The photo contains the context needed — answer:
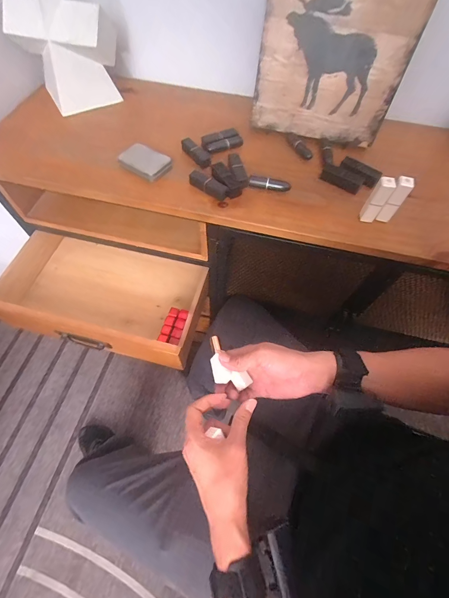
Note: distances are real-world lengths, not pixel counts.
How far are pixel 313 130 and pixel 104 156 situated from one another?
433mm

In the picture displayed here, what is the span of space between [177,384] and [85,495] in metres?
0.657

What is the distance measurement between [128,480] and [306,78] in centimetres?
79.4

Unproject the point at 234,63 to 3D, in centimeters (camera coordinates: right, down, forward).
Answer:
(2.5, -58.2, 68.9)

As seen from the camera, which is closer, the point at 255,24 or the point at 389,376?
the point at 389,376

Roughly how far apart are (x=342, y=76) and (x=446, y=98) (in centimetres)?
33.1

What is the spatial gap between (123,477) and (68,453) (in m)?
0.676

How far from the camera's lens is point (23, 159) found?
0.547m

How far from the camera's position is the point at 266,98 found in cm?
55.8

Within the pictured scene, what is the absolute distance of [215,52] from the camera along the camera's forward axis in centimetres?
68.4

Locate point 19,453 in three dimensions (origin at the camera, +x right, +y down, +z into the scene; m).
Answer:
(-0.731, 0.550, 1.017)

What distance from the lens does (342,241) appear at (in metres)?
0.475

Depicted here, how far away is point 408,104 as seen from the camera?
64.3 centimetres

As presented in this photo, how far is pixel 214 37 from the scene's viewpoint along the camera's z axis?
647mm

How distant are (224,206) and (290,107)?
0.267 metres

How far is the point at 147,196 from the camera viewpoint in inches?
19.87

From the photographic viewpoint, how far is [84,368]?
1153 millimetres

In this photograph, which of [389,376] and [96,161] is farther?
[96,161]

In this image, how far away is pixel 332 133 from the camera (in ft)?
1.923

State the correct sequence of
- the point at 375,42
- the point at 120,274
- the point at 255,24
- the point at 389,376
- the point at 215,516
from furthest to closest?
the point at 120,274, the point at 255,24, the point at 375,42, the point at 389,376, the point at 215,516

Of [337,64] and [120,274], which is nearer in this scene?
[337,64]

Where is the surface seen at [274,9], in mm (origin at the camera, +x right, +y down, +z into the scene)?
(84, -490, 470)

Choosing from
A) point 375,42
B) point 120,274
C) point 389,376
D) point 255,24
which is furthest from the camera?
point 120,274
